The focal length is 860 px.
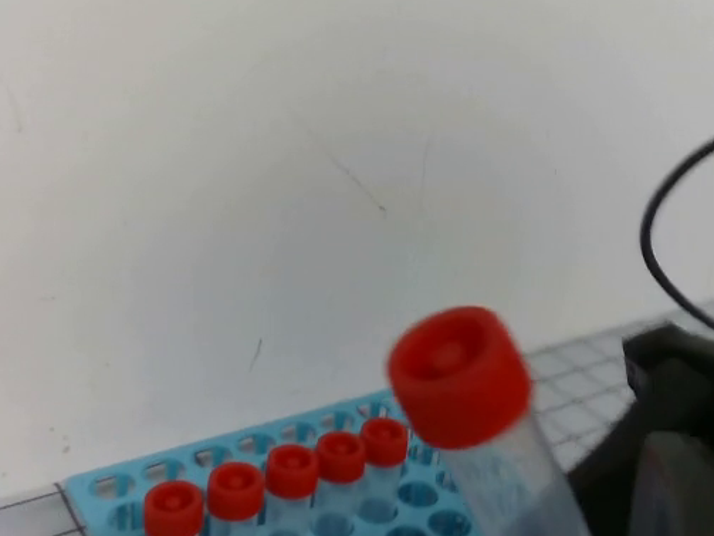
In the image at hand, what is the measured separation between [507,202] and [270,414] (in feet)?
0.902

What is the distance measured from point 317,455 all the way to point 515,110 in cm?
36.8

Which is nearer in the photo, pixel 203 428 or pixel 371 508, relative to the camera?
pixel 371 508

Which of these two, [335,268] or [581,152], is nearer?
[335,268]

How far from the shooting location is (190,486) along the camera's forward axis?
0.454 meters

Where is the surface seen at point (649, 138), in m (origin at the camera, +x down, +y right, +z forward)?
(-0.126, 0.284, 0.831)

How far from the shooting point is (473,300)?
784 millimetres

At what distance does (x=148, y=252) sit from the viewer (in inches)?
23.24

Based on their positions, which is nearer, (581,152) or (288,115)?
(288,115)

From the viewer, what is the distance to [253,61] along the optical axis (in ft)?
1.898

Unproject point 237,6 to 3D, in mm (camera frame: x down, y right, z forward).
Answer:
(-167, -76, 559)

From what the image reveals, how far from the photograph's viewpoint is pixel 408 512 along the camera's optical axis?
0.531 m

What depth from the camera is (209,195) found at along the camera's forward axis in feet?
1.965

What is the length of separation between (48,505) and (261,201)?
0.255 metres

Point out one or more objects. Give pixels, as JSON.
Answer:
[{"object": "tube", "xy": [500, 472]}]

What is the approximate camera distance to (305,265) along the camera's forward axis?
2.182ft

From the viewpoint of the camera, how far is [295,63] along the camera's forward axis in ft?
1.954

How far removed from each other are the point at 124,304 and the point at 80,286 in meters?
0.034
